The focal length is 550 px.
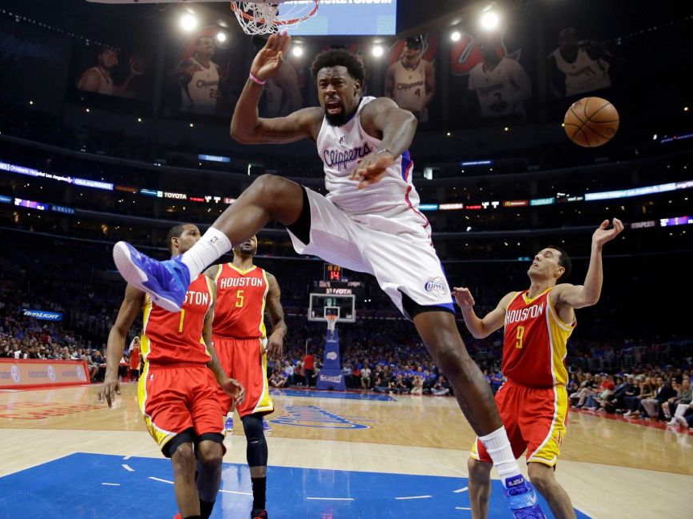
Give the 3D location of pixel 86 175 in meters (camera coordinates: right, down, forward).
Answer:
(-17.33, -5.59, 36.87)

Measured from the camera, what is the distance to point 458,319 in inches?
1428

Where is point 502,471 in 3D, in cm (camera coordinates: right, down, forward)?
(77, 105, 274)

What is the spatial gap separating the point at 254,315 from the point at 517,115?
110 feet

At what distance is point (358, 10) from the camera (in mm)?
21286

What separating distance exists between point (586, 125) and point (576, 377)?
1734 cm

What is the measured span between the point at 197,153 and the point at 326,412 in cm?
3083

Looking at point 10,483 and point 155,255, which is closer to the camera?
point 10,483

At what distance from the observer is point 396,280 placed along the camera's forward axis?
9.29ft

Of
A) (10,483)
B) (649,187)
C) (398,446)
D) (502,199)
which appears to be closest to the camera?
(10,483)

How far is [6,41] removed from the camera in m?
33.1

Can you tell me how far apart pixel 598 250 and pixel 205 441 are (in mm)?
2949

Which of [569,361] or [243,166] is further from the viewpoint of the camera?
[243,166]

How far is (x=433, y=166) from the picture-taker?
128ft

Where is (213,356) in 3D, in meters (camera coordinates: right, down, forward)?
(-1.03, 0.74, 4.26)

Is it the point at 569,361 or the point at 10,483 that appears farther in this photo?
the point at 569,361

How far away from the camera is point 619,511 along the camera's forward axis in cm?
512

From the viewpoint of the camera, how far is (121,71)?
35083 millimetres

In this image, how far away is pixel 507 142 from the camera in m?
38.8

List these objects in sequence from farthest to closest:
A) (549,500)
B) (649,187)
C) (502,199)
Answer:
(502,199)
(649,187)
(549,500)

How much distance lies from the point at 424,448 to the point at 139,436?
4.29m

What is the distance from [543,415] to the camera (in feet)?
13.2

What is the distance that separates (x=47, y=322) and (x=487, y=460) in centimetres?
3144
